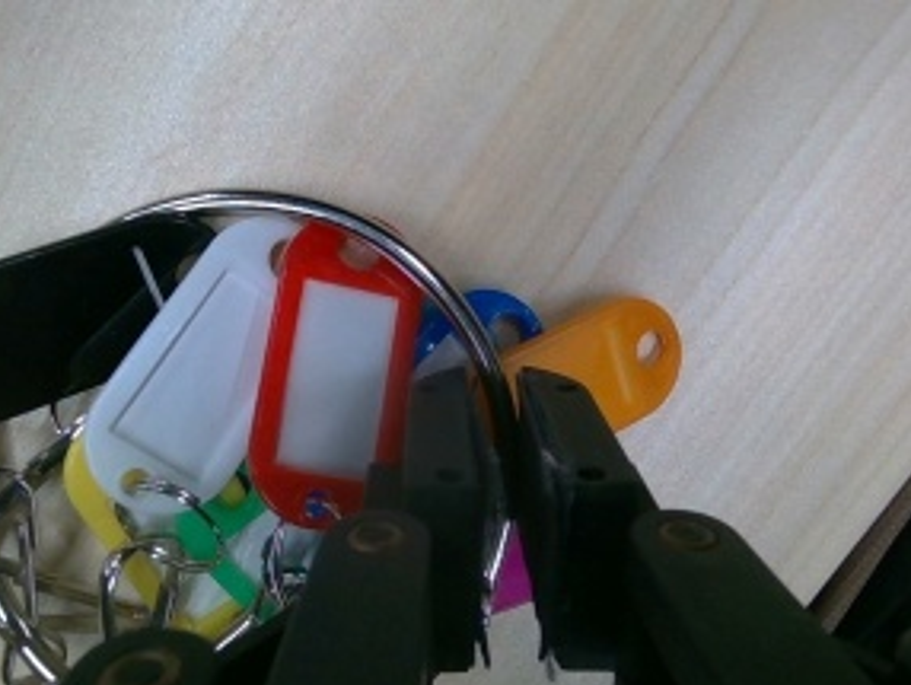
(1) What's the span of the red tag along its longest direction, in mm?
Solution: 37 millimeters
